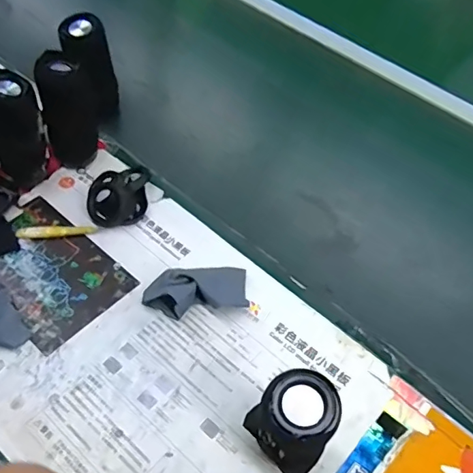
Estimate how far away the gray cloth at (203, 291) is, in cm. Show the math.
Edge pixels: (141, 299), (246, 285)
True size ≈ 13.0 cm
Apparent size = √((246 - 141)² + (299 - 285)²) = 106 px
Focal length ≈ 460 px
Depth = focal length · true size / apparent size = 460 · 13.0 / 106 = 56.4 cm
